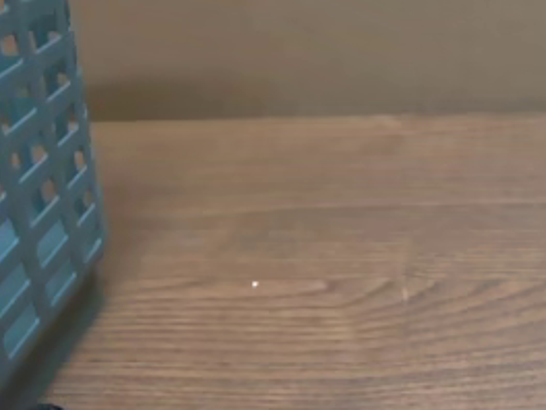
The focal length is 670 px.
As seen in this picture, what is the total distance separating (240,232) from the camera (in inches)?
18.73

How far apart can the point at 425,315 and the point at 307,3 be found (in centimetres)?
34.4

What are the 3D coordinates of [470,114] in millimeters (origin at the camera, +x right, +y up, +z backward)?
(180, 82, -594)

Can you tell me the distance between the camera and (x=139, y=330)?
400 mm

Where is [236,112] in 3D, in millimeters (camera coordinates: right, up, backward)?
(-32, 91, -682)

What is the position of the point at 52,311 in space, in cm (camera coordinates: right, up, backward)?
(-10.4, -5.2, -35.0)

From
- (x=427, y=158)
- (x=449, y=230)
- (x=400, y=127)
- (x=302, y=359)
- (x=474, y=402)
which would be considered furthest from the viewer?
(x=400, y=127)

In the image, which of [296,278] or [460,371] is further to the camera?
[296,278]

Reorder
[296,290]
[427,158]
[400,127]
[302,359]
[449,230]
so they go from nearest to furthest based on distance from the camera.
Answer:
[302,359] < [296,290] < [449,230] < [427,158] < [400,127]

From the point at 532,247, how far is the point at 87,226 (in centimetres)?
26.2

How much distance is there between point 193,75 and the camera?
0.68m

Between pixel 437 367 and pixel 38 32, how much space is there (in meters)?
0.25

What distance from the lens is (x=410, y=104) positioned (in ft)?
2.05

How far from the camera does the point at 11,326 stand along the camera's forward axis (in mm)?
343

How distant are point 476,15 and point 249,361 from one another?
0.37 meters

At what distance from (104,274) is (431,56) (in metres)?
0.34

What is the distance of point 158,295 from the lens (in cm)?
42.7

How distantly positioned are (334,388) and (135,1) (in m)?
0.45

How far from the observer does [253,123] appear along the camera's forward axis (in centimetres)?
64.1

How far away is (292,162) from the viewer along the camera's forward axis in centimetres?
55.9

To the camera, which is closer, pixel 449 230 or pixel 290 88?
pixel 449 230

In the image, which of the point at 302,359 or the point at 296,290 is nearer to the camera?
the point at 302,359

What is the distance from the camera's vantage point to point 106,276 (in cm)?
45.5
